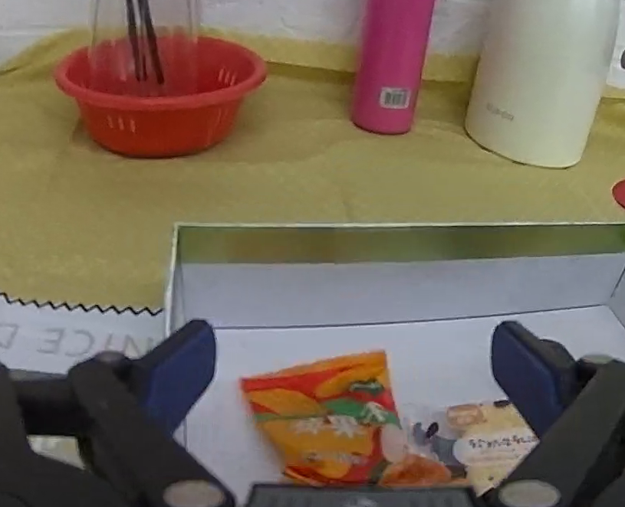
What is the depth value of the point at 287,205?

41.9 cm

Compute the depth of the point at 289,424 in camera coordinates.

23.9 cm

How far does the camera sit from the point at 343,315?

31.1 cm

If I'm looking through this camera, how far away is the point at 554,334?

32.5 cm

Camera distance of the point at 124,23?

41.6 cm

What's the range from the camera to the point at 326,88?

57.8 cm

the depth at the point at 14,213?

36.8 cm

Report the point-to-point distance between the point at 326,88 and the point at 14,213.

34.3 cm

